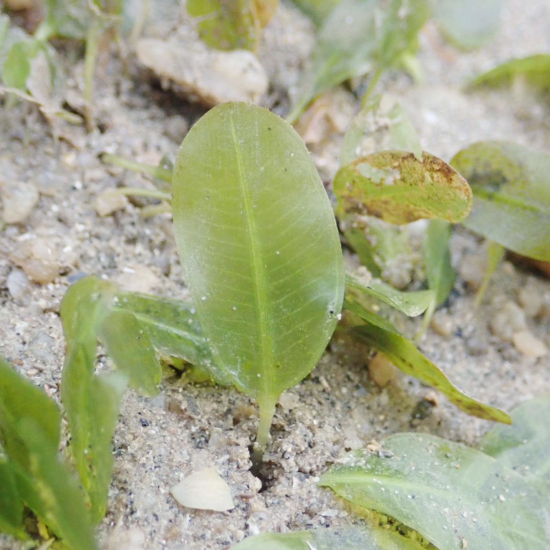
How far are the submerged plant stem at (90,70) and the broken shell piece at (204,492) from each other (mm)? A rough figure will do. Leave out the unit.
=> 44
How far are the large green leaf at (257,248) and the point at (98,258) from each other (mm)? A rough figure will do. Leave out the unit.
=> 21
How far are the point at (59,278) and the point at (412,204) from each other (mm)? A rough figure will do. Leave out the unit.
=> 30
